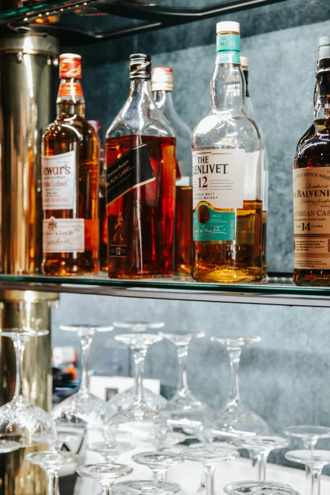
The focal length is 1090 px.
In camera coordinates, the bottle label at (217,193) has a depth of 1257 mm.
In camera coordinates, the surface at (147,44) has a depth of 1731 mm.
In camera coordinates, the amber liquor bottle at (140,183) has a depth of 1363 mm.
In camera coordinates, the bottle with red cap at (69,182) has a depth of 1448 mm.
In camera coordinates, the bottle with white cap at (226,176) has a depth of 1254 mm.
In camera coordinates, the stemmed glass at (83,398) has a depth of 1502 mm.
